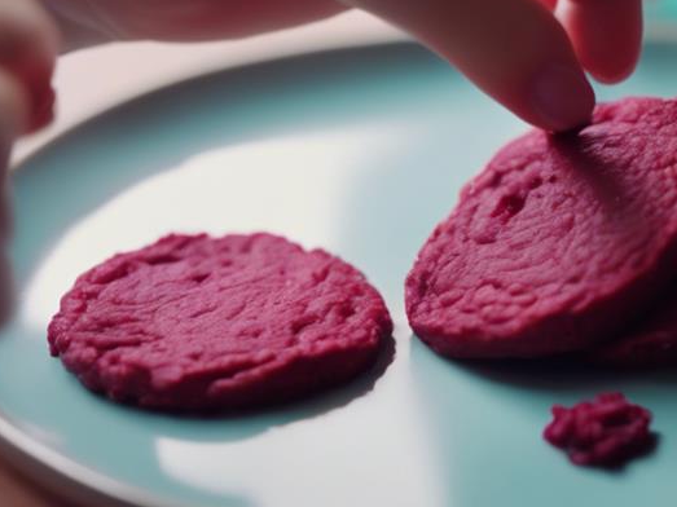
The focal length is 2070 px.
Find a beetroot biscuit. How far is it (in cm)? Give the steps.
Pixel: (218, 322)
Edge pixels: (48, 330), (387, 317)
Span in pixels = √((387 - 48)² + (330 - 317)²) = 339 px
Real span ≈ 5.9 cm
Depth = focal length · real span / span in pixels = 2070 · 5.9 / 339 = 36.0 cm
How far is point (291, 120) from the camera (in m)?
0.447
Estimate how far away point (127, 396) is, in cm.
34.8
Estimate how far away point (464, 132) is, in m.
0.438
